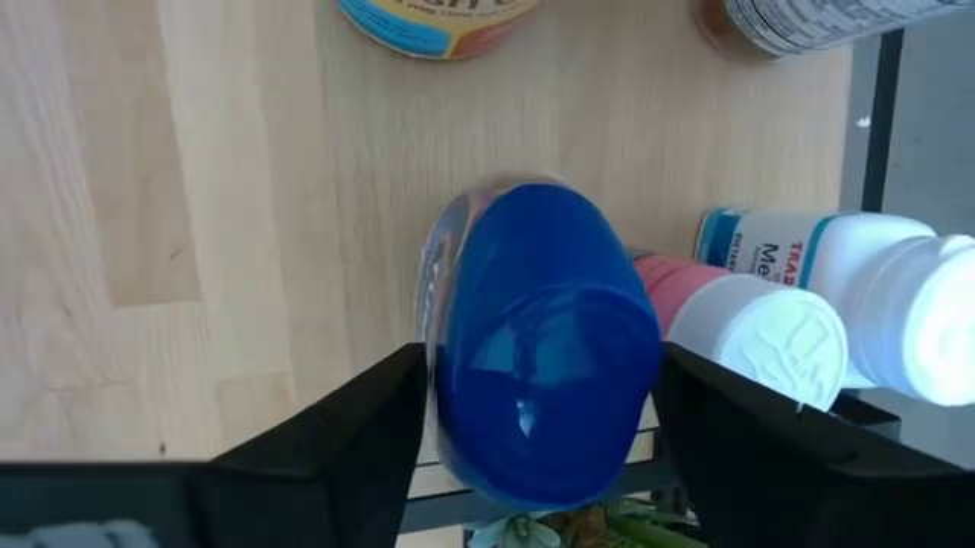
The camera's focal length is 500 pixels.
[request] How far the fingers are from the white bottle at column 891, row 271? [metres]
[reply] ~0.086 m
[request] Relative to the gripper, where exactly is the cap at column 756, row 324: left/right, above/below, ahead/behind? [metres]
[reply] Right: 0.052 m, up: 0.005 m, forward: 0.007 m
